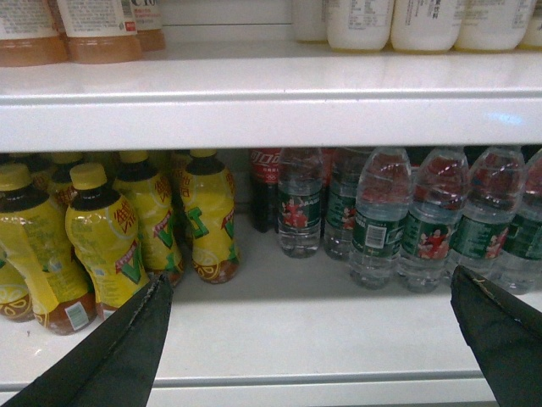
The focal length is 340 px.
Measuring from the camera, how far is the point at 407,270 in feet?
1.476

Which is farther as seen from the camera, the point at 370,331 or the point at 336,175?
the point at 336,175

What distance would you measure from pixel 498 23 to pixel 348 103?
23.9 cm

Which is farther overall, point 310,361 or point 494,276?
point 494,276

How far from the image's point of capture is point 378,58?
330mm

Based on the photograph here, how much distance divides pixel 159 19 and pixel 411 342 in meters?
0.492

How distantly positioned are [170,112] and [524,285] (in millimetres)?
481

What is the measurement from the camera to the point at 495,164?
379 mm

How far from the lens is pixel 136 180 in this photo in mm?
376

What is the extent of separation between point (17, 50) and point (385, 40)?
14.14 inches

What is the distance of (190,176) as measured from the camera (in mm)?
391

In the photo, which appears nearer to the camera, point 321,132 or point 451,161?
point 321,132

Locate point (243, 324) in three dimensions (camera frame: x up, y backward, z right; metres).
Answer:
(-0.136, -0.416, -0.043)

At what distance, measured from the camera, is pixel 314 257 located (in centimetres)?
52.7

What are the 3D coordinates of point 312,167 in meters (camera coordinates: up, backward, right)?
(0.061, -0.451, 0.044)

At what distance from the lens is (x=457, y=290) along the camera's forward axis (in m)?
0.098

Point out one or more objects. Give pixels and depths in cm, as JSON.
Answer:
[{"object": "white shelf", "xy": [288, 298], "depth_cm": 45.4}, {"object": "red-labelled cola bottle", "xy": [265, 189], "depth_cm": 52.8}]

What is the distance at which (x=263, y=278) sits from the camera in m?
0.487
